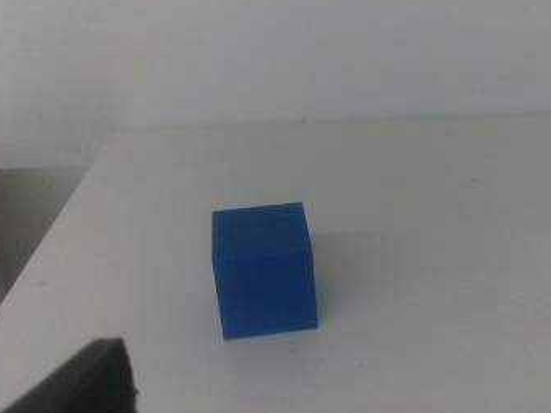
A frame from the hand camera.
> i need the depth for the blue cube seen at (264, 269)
I'd estimate 362 millimeters.
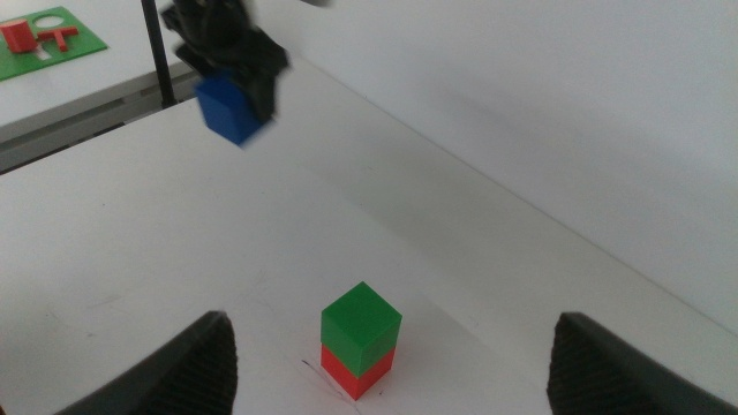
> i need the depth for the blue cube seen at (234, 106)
I'd estimate 434 millimeters.
